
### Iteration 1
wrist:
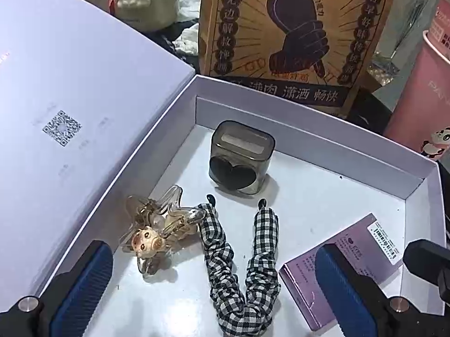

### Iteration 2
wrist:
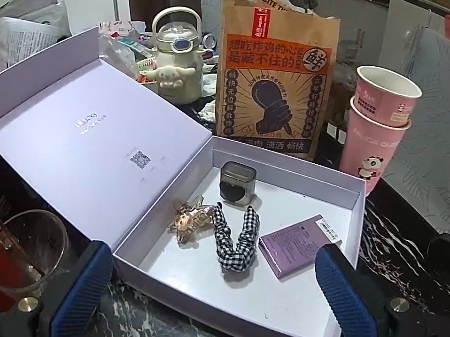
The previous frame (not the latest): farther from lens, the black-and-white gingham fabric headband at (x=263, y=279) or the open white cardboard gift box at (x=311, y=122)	the open white cardboard gift box
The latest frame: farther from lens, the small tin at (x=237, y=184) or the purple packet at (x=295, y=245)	the small tin
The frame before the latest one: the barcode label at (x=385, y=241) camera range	19cm
